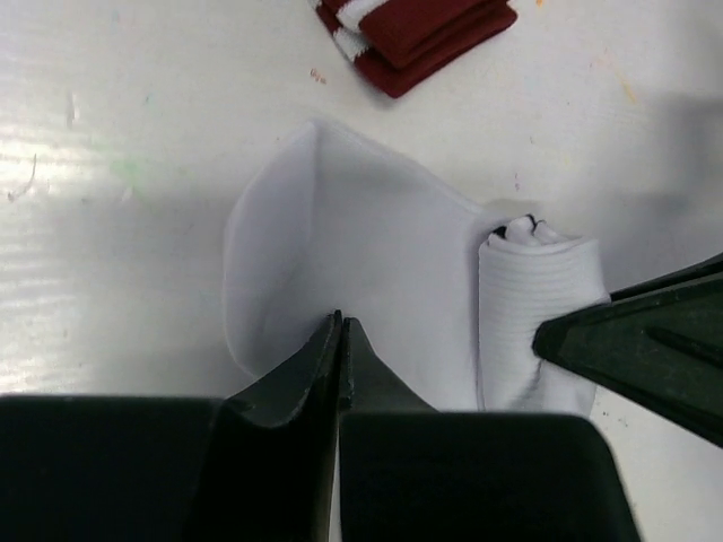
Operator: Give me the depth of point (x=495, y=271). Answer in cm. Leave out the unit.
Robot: 17.0
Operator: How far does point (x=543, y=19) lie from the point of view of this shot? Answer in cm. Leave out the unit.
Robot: 18.2
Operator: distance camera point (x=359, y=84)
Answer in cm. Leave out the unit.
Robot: 14.8
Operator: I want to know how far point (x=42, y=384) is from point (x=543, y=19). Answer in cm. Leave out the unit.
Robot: 22.1
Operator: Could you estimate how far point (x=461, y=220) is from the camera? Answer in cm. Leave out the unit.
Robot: 17.4
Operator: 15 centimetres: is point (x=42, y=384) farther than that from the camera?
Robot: No.
